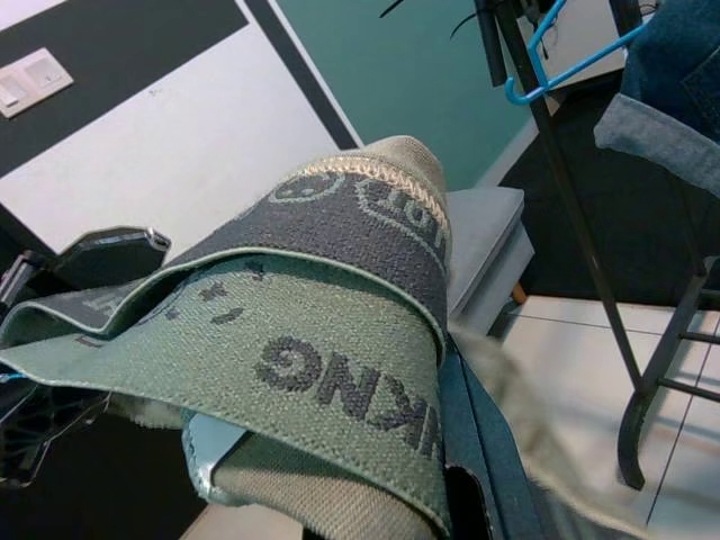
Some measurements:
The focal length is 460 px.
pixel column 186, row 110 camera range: 41 in
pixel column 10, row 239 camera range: 36 in
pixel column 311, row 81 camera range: 48 in
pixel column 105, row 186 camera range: 38 in
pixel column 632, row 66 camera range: 12 in
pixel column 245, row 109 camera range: 44 in
